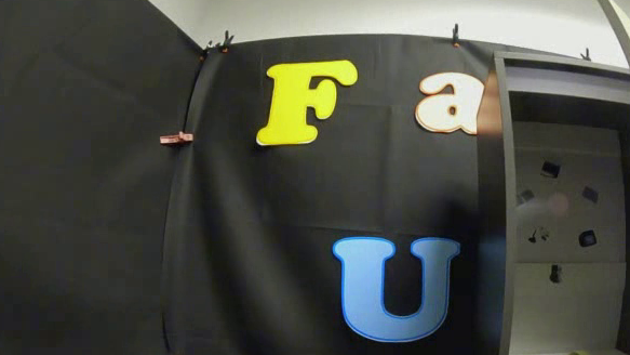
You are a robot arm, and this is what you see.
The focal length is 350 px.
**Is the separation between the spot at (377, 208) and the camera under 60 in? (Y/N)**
Y

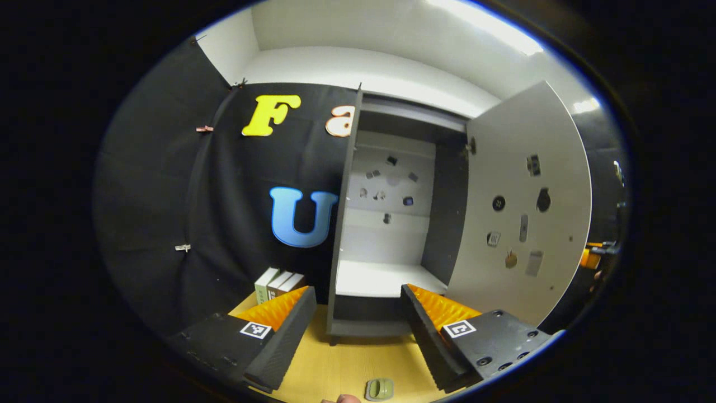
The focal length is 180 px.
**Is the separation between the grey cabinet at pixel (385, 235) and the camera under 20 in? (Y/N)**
N

